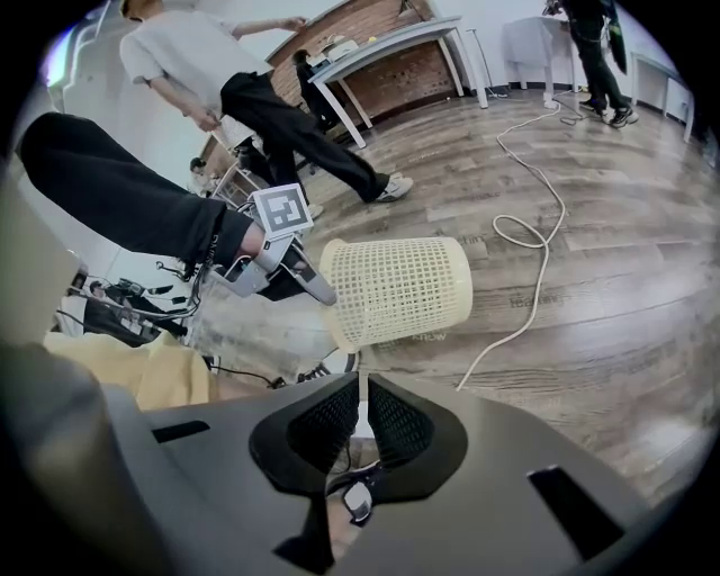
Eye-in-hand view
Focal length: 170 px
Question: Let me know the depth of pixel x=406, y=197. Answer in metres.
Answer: About 0.674 m.

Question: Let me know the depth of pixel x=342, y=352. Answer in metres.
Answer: About 0.463 m.

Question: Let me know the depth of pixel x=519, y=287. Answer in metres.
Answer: About 0.329 m.

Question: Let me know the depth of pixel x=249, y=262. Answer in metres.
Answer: About 0.199 m.

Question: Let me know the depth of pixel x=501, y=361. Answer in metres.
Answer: About 0.292 m.

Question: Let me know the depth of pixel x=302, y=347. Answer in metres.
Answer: About 0.610 m.

